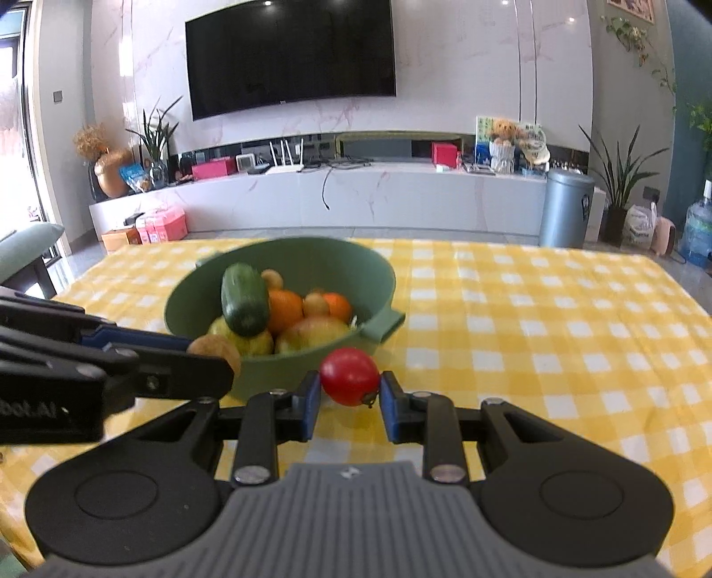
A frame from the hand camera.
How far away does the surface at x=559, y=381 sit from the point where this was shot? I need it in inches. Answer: Roughly 9.9 inches from the viewpoint.
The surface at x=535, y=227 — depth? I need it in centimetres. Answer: Looks like 151.1 centimetres.
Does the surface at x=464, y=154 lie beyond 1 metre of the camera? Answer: Yep
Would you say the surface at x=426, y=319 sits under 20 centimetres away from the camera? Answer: Nope
